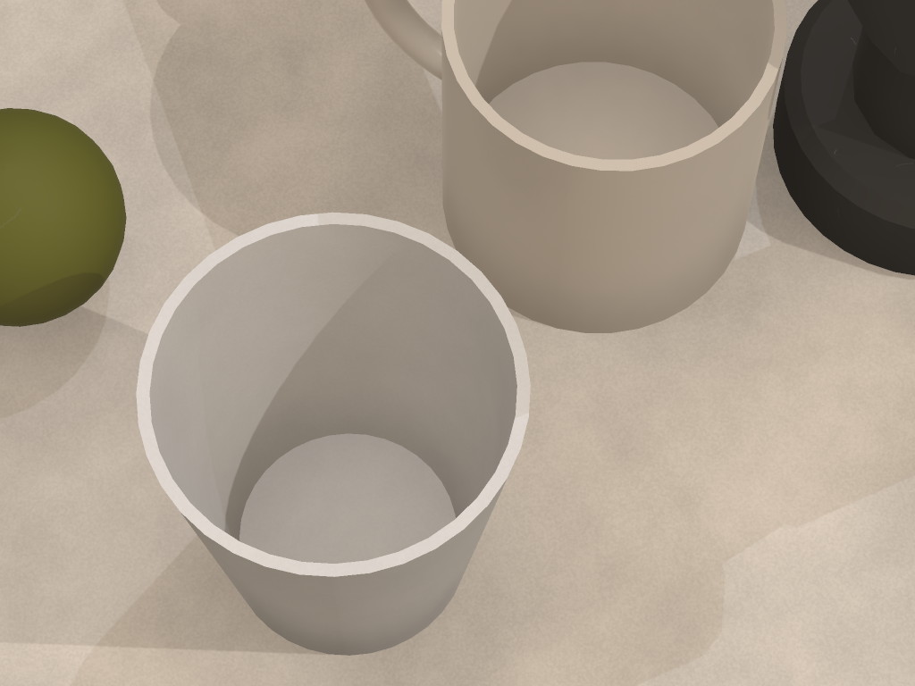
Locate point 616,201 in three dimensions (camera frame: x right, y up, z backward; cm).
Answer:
(3.8, 3.4, -66.6)

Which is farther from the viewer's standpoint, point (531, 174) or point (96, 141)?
point (96, 141)

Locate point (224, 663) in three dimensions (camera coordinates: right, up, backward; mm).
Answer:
(-59, -81, -702)

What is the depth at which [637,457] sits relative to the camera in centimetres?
72.4

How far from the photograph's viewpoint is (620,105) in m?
0.761

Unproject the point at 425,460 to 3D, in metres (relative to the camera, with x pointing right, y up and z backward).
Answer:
(-0.008, -0.030, -0.718)

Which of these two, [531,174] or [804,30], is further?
[804,30]

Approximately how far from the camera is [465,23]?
701 millimetres

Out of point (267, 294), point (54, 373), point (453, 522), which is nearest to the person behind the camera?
point (453, 522)

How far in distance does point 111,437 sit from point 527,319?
11.5cm

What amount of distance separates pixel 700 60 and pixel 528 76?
0.051 m

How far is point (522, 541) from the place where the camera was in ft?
2.345

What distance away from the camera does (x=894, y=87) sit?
27.47 inches

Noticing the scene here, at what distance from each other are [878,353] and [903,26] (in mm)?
120

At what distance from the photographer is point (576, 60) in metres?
0.765

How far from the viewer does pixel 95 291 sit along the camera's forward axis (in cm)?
72.0

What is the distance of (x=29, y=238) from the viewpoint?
693mm

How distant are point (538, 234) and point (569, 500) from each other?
0.243 ft

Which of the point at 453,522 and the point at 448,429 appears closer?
the point at 453,522

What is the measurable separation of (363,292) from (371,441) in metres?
0.070

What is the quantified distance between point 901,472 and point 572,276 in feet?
0.333

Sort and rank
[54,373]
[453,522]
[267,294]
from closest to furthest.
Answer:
[453,522] → [267,294] → [54,373]

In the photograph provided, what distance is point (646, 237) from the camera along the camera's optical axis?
0.686 metres
